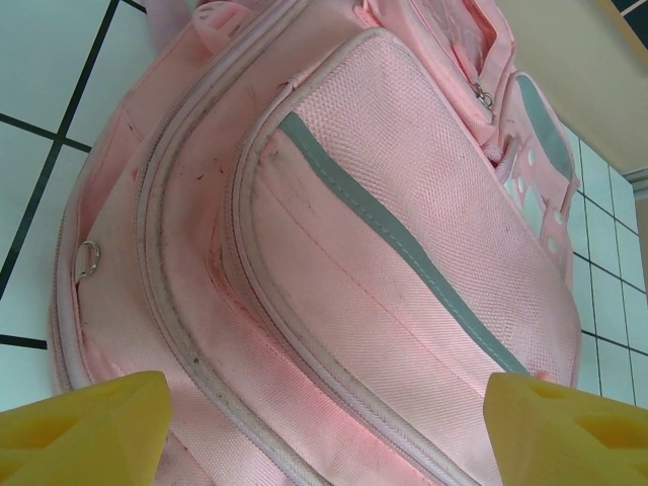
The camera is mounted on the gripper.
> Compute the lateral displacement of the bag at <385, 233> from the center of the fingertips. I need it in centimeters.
2.2 centimeters right
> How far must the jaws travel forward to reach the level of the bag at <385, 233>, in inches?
2.7 inches
